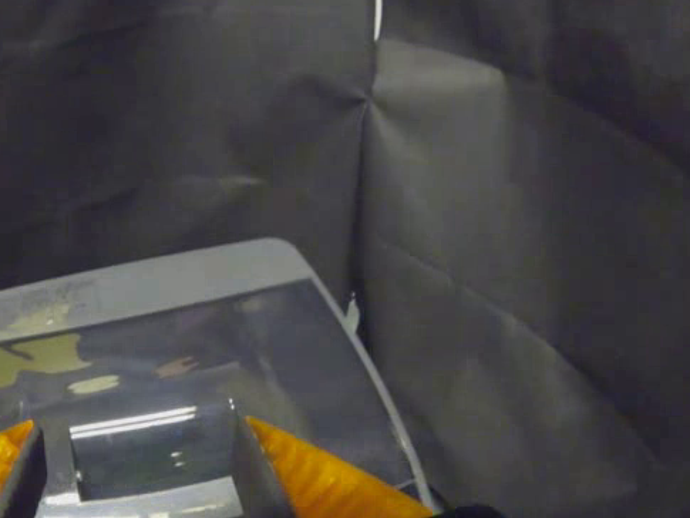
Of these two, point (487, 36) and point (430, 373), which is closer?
point (487, 36)

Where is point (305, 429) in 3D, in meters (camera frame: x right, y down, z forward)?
(-0.021, 0.146, 0.327)

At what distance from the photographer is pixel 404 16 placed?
0.595 m

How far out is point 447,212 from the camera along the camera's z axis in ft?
2.266

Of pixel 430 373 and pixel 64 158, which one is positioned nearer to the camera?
pixel 64 158

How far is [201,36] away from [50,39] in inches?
9.38

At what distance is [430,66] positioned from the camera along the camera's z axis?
61.0cm

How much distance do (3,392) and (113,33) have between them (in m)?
0.584

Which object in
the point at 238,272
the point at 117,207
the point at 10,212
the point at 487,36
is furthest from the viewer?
the point at 117,207

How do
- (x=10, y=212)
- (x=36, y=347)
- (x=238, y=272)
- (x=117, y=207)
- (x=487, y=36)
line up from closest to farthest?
(x=36, y=347), (x=238, y=272), (x=487, y=36), (x=10, y=212), (x=117, y=207)

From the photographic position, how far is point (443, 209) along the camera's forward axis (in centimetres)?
69.3

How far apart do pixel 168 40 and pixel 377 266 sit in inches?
22.08

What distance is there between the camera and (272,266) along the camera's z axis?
412 mm

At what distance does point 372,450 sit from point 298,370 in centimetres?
9.5

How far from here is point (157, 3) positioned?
0.546m

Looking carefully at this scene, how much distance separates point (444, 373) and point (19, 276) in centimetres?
81.4

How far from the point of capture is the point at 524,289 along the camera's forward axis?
63.3 centimetres

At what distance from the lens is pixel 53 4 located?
17.43 inches

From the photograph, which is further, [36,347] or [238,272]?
[238,272]

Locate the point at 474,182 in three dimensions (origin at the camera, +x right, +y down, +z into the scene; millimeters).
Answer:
(197, -119, 642)

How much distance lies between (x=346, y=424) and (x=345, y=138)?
1.804 feet

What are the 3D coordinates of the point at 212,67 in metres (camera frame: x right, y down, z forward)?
(-0.190, -0.358, 0.666)

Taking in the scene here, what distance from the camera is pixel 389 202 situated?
76.2 cm
